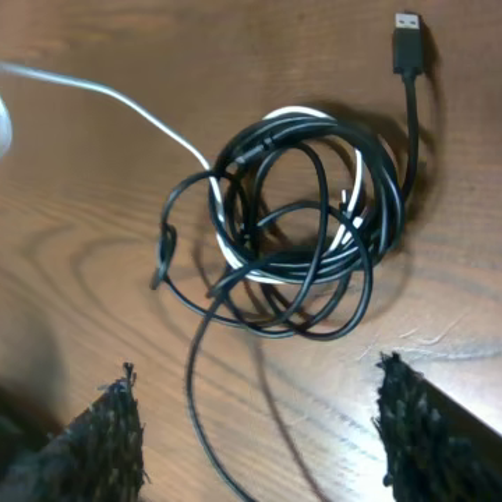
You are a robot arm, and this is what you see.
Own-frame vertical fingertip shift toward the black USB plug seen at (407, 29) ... up
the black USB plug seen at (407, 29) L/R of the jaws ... right
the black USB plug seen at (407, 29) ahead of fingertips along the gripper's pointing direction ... 19.2 cm
